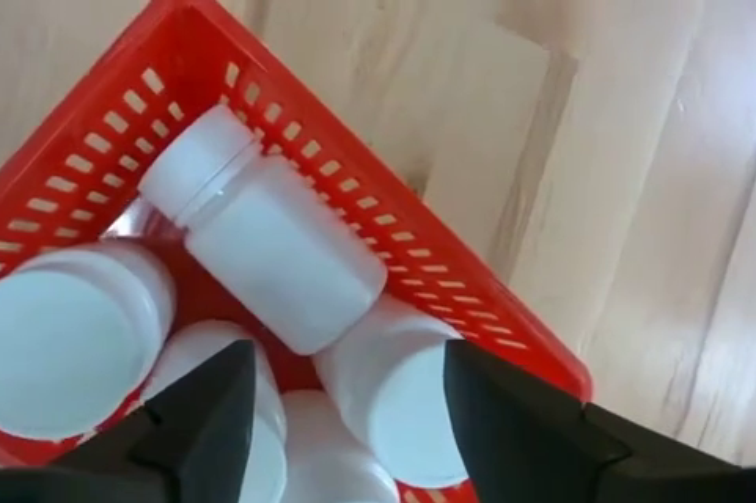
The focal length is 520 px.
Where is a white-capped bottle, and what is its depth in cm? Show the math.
Position in the image: (272, 242)
Endpoints: (173, 142), (354, 323)
Span in pixels = sqrt((354 - 173)**2 + (323 - 142)**2) = 256 px
Physical span ~ 6.5 cm
Depth = focal length * physical span / span in pixels = 520 * 6.5 / 256 = 13.2 cm
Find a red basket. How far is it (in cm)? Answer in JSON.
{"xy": [184, 62], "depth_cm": 12.7}
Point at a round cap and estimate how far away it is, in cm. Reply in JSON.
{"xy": [49, 348], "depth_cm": 10.3}
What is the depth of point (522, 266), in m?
0.195
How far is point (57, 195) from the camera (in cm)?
12.4
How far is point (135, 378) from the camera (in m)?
0.108
